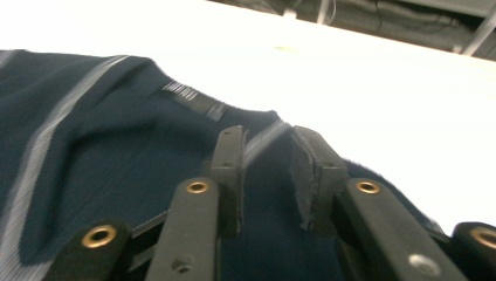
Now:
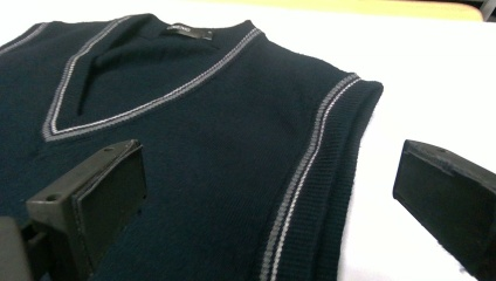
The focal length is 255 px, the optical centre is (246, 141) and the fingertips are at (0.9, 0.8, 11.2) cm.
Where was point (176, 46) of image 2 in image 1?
[170, 120]
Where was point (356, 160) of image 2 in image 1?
out of view
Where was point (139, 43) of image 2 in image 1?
[128, 109]
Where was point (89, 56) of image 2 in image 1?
[66, 126]
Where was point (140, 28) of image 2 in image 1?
[134, 76]
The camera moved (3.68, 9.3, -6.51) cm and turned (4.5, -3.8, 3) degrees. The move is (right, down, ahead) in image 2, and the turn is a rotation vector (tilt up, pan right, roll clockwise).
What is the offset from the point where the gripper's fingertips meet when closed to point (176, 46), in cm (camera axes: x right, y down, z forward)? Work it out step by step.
Match in image 1: (170, 120)
Lens distortion: small
With the camera's turn undone = (170, 120) rotated by (-4.5, 3.8, -3) degrees = (188, 144)
Parallax in y = 144 - 46 = 98 px
Pixels from centre = 144 - 141 = 3 px
Depth = (focal length * move down - pixels from centre * move ahead) / parallax = (255 * 9.3 - 3 * (-6.51)) / 98 = (2371.5 - (-19.53)) / 98 = 2391.03 / 98 = 24.4 cm
Right of the camera = (x - centre x) * depth / focal length = (176 - 246) * 24.4 / 255 = -6.7 cm
Down from the camera = (y - centre y) * depth / focal length = (46 - 141) * 24.4 / 255 = -9.1 cm
From the fingertips = (right, down, depth) - fingertips = (-6.7, -9.1, 24.4) - (0.9, 0.8, 11.2) = (-7.6, -9.9, 13.2) cm
Between the fingers? no
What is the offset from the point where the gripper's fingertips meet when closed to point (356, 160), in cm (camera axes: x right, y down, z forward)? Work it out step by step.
Match in image 1: out of view, so can't triangulate
Estimated depth ~ 15.6 cm
Right of the camera = (x - centre x) * depth / focal length = (356 - 246) * 15.6 / 255 = 6.7 cm
Down from the camera = (y - centre y) * depth / focal length = (160 - 141) * 15.6 / 255 = 1.2 cm
From the fingertips = (right, down, depth) - fingertips = (6.7, 1.2, 15.6) - (0.9, 0.8, 11.2) = (5.8, 0.4, 4.4) cm
Between the fingers? no
